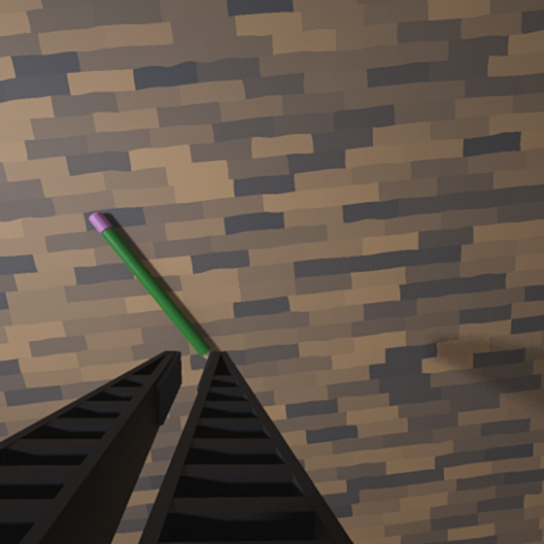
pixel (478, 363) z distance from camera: 23 cm
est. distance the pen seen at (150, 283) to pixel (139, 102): 11 cm
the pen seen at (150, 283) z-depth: 20 cm
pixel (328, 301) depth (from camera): 22 cm
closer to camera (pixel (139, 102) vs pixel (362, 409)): Pixel (139, 102)
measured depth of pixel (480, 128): 20 cm
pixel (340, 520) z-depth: 25 cm
